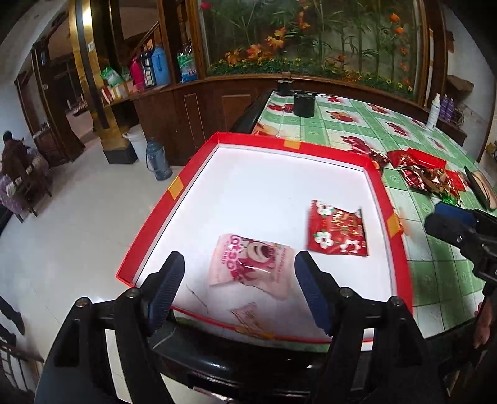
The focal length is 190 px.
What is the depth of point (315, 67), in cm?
105.0
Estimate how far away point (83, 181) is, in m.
1.787
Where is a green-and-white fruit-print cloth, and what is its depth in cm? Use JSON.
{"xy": [348, 124], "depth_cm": 40.9}
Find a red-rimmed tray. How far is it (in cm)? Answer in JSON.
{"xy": [377, 183], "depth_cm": 21.7}
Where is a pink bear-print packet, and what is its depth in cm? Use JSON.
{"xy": [252, 264], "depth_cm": 14.4}
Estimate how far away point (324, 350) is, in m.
0.110
